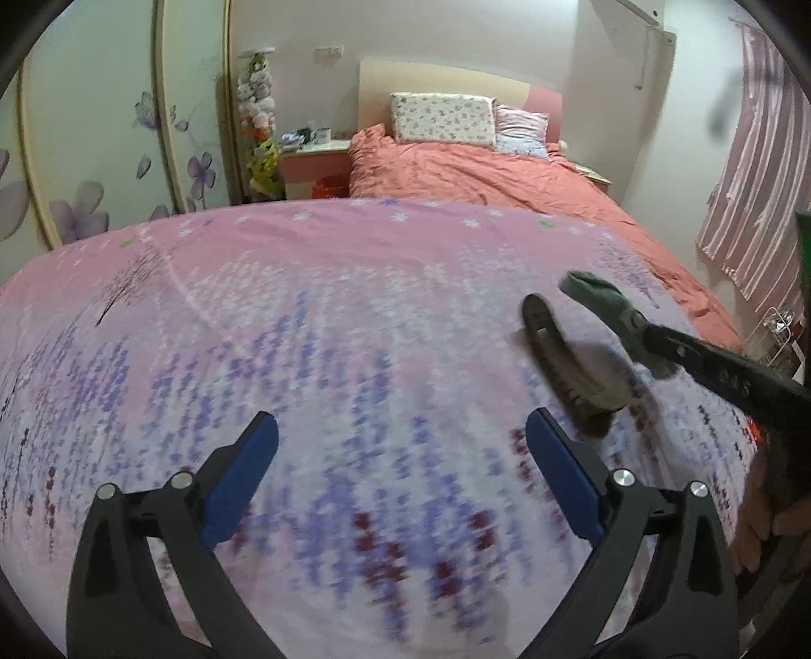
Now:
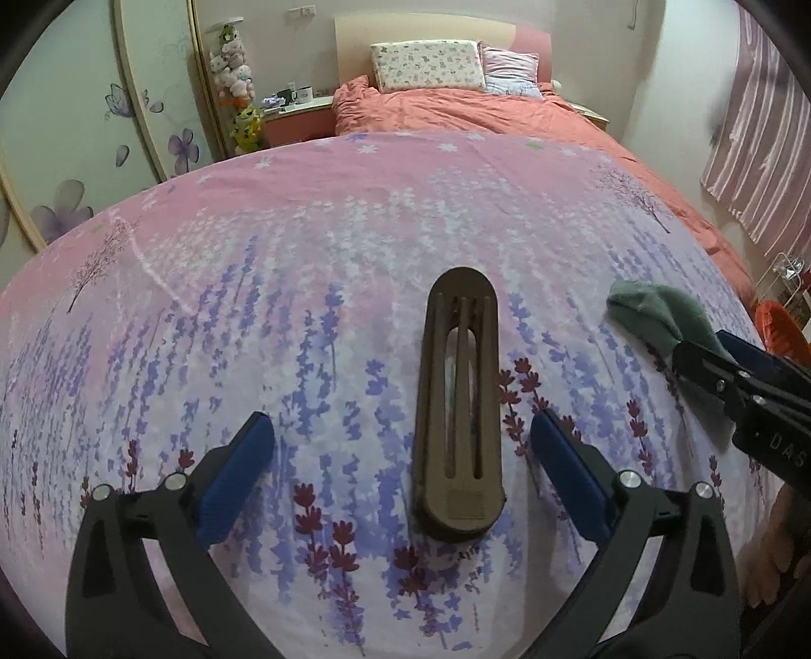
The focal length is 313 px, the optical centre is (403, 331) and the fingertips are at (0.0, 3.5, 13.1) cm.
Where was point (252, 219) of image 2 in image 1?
[299, 274]
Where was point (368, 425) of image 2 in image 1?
[416, 467]
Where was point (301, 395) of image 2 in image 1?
[359, 440]
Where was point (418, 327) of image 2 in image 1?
[454, 391]
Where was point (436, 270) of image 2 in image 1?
[466, 344]
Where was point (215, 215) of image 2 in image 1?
[260, 262]
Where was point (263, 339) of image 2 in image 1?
[322, 390]
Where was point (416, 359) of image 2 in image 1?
[453, 416]
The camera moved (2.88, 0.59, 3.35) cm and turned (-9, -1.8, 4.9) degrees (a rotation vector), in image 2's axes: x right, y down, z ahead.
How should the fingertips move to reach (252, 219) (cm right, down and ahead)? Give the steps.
In image 1: (299, 274)
Lens distortion: too large to triangulate
Depth by eye: about 20.0 cm
Right of the camera: about -11.1 cm
Down from the camera: about -8.2 cm
Offset = (right, down, depth) - fingertips = (-11.1, -8.2, 20.0) - (0.0, 3.5, 13.1) = (-11.1, -11.7, 6.9) cm
Is that point where the fingertips would close? no
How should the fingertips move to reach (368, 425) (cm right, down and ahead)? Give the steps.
In image 1: (416, 467)
Lens distortion: small
Without the rotation = (416, 467) rotated by (9, 1.8, -4.9) degrees = (434, 410)
Disparity in x = 434 - 368 = 66 px
Pixels from centre = 434 - 403 = 31 px
Depth = (focal length * move right - pixels from centre * move ahead) / disparity = (313 * 2.88 - 31 * 3.35) / 66 = (901.44 - 103.85) / 66 = 797.59 / 66 = 12.1 cm
Right of the camera: about -1.4 cm
Down from the camera: about 3.8 cm
Offset = (right, down, depth) - fingertips = (-1.4, 3.8, 12.1) - (0.0, 3.5, 13.1) = (-1.4, 0.3, -1.0) cm
Is that point where the fingertips would close? yes
